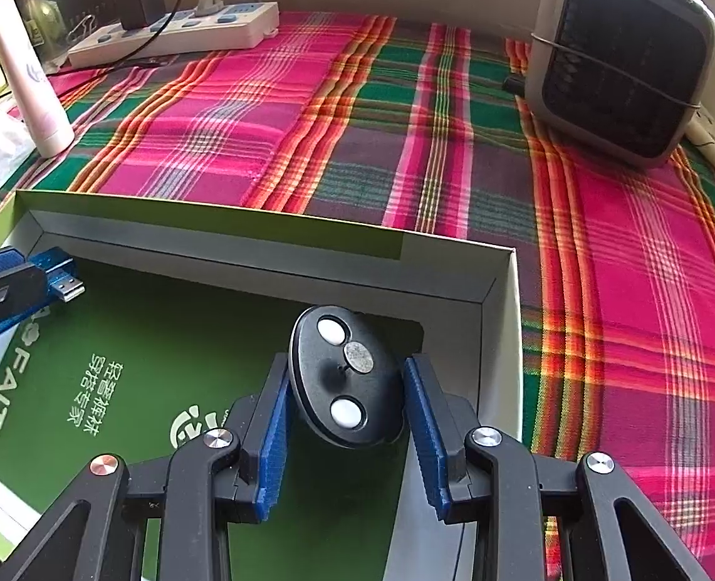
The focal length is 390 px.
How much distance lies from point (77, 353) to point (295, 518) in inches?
4.40

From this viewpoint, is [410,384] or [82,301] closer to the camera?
[410,384]

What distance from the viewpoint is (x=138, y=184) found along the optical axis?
0.617 ft

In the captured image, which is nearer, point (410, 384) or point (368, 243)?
point (410, 384)

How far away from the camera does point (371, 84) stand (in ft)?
0.801

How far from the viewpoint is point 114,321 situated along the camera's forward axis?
140 mm

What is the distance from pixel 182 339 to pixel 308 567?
0.095 metres

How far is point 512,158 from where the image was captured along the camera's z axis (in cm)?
20.3

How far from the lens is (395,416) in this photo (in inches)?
4.36

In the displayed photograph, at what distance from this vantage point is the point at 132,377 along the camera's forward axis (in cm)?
12.9

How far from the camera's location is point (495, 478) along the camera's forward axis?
6.6 cm

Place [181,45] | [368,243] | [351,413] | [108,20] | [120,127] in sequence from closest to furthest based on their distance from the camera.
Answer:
1. [351,413]
2. [368,243]
3. [120,127]
4. [181,45]
5. [108,20]

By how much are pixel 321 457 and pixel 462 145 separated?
0.590 feet

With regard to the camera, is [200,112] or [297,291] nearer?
[297,291]

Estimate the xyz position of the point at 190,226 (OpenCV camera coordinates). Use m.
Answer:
(-0.065, -0.024, 0.138)

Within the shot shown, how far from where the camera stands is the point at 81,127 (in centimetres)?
22.8

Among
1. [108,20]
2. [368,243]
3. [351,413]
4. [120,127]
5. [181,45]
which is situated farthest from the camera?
[108,20]

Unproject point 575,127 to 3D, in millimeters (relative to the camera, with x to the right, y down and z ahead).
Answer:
(142, -103, 204)

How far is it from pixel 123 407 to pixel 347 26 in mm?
369

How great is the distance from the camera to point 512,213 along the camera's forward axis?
0.180 meters

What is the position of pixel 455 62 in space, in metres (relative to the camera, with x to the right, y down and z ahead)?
(0.083, -0.187, 0.273)

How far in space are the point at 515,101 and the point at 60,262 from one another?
0.303 meters

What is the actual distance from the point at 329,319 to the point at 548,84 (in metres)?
0.201
